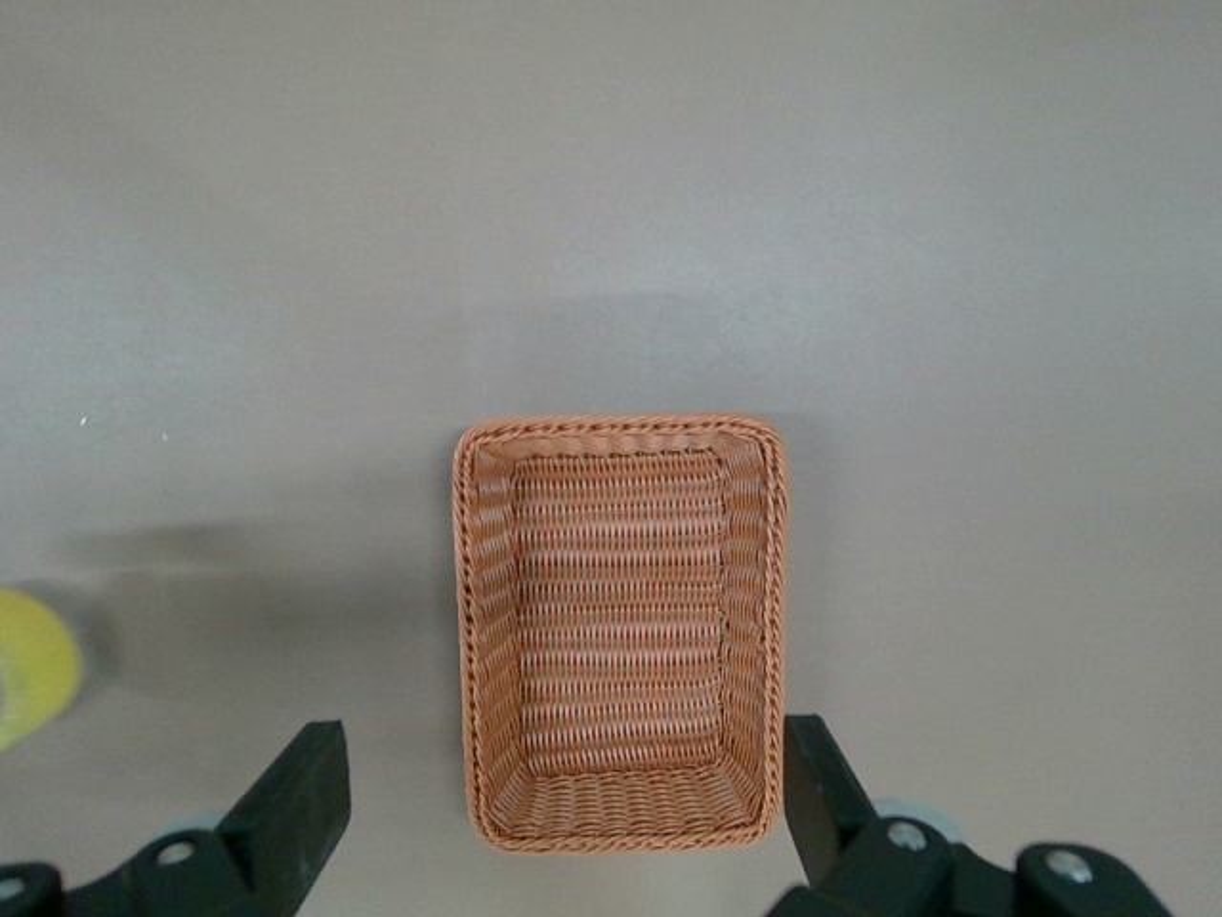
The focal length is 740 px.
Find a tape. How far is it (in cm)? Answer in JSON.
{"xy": [29, 669], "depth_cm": 55.2}
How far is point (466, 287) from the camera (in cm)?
57.6
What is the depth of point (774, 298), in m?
0.58
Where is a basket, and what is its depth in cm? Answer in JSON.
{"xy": [478, 631], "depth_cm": 55.8}
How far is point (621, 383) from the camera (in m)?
0.59
